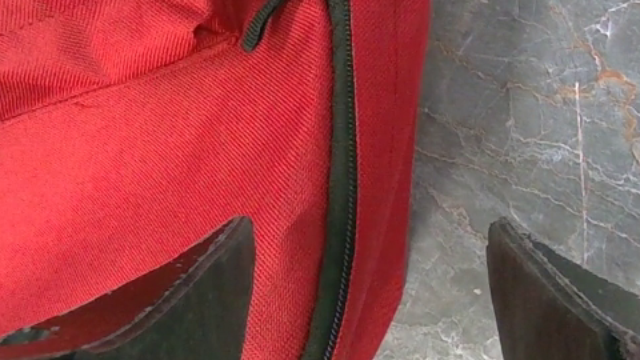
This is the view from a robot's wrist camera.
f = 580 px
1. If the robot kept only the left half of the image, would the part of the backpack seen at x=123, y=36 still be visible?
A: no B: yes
B
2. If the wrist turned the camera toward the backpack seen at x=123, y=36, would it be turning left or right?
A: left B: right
A
